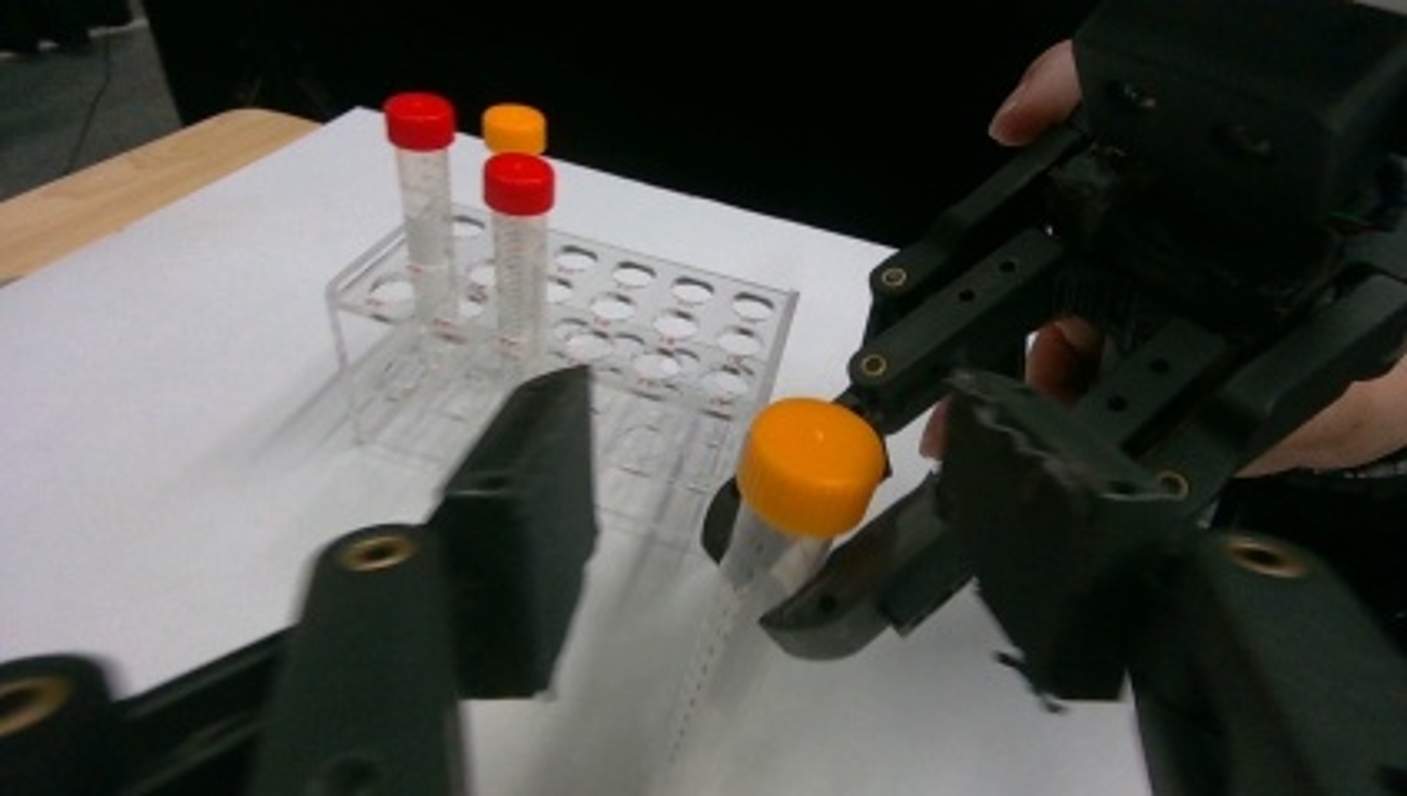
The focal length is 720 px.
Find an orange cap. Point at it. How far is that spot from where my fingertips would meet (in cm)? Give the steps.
Where the fingertips would meet: pixel (769, 440), depth ≈ 11.2 cm
Orange cap: pixel (814, 449), depth ≈ 10.5 cm
Forward = object depth - fingertip depth = 10.5 - 11.2 = -0.7 cm
Right of the fingertips ≈ 0.6 cm
Down from the fingertips ≈ 0.1 cm
Straight-line distance = √(forward² + right² + down²) = √((-0.7)² + 0.6² + 0.1²) = 0.9 cm
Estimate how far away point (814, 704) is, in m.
0.23
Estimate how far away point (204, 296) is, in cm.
33.6
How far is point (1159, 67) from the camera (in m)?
0.12
